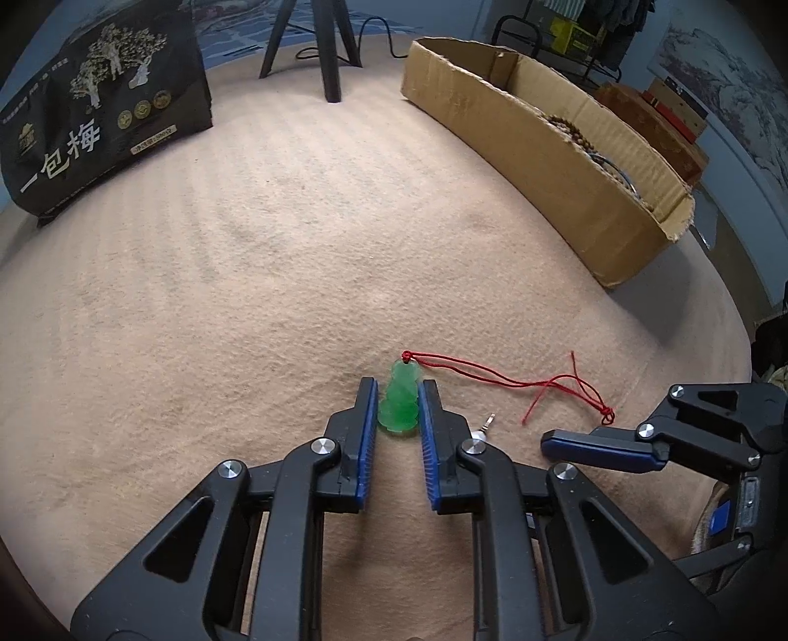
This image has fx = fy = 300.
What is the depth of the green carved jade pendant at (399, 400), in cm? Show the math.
Actual span ≈ 3.1 cm
Opposite edges: (396, 435), (403, 361)
Span in the image = sqrt((403 - 396)^2 + (435 - 361)^2) = 74 px
Depth = focal length * actual span / span in the image = 300 * 3.1 / 74 = 12.6 cm
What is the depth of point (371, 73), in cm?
27.5
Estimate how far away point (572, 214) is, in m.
0.161
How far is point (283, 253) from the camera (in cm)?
14.5
